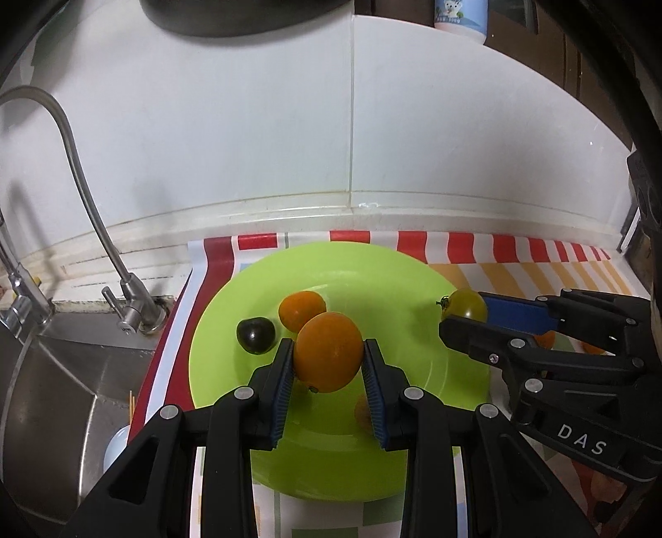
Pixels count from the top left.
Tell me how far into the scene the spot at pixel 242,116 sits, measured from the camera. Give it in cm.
About 18.4 cm.

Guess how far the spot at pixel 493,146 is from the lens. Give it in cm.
About 21.1 cm.

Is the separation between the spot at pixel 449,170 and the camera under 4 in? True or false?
False.

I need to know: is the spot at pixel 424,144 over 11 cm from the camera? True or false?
True.

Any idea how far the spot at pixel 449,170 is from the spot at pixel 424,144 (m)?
About 0.043 m.

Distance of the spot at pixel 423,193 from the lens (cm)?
About 25.3 cm.

